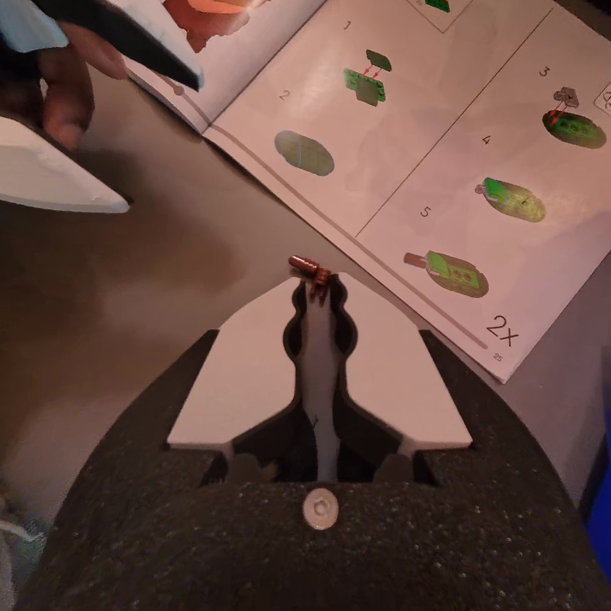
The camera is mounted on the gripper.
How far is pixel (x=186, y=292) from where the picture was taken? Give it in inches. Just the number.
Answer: 6.0
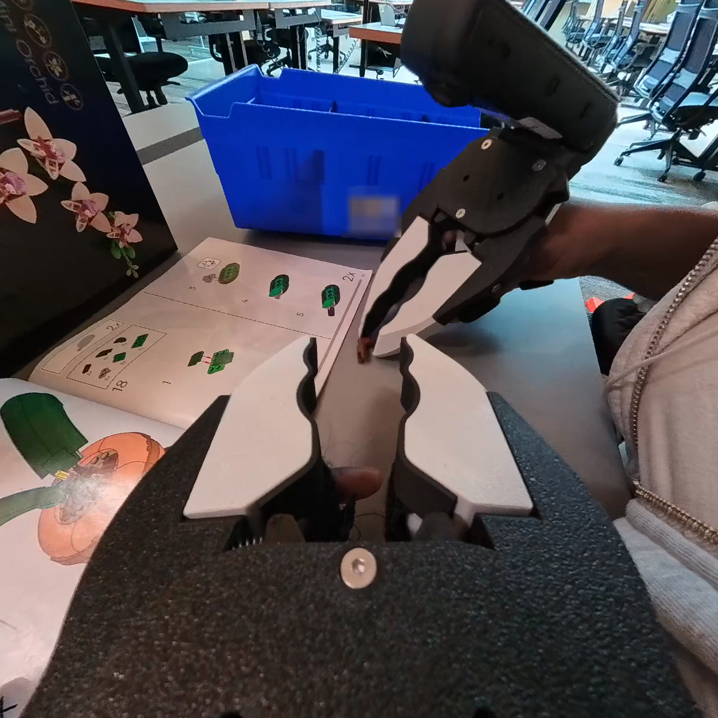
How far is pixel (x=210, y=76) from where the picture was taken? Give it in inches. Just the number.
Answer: 140.4
